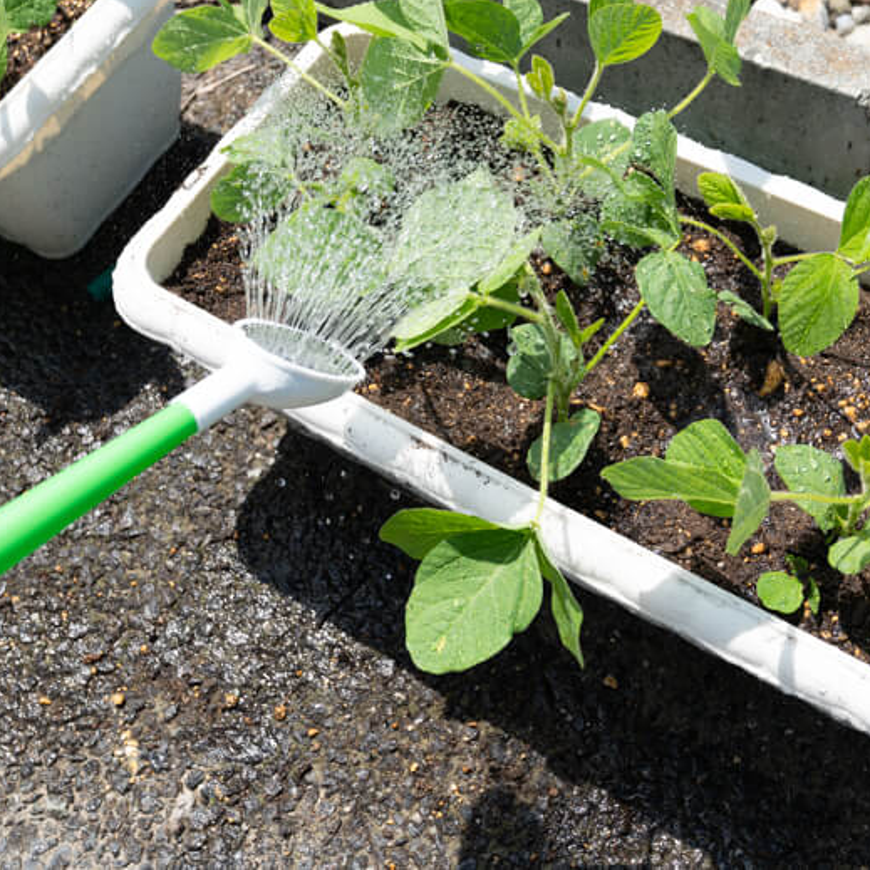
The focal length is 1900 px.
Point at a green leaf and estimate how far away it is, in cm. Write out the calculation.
Position in the image: (471, 599)
Edge pixels: (416, 666), (527, 533)
Apparent span = √((527 - 416)² + (666 - 533)²) = 173 px
Real span ≈ 8.0 cm
Depth = focal length × real span / apparent span = 1900 × 8.0 / 173 = 87.9 cm
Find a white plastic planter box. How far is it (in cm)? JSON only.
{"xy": [760, 629], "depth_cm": 91.6}
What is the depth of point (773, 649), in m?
0.91
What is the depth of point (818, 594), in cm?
95.9
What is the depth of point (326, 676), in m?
1.07
